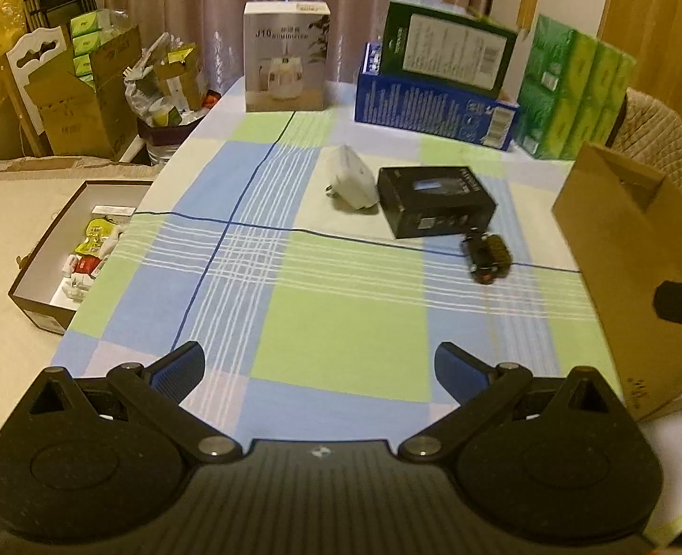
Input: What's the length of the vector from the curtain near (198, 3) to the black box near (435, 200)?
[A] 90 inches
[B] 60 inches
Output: B
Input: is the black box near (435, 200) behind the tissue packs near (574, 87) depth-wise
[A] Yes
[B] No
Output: B
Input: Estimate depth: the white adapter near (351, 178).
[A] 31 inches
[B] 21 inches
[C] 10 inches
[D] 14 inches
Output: D
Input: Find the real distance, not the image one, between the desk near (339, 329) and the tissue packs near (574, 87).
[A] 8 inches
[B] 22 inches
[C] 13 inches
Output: B
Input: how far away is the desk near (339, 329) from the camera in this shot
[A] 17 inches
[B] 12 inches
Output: B
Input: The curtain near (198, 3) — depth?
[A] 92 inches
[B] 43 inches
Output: B
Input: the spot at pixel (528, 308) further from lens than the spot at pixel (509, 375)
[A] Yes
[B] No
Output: A
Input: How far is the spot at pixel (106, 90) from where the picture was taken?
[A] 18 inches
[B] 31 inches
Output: B
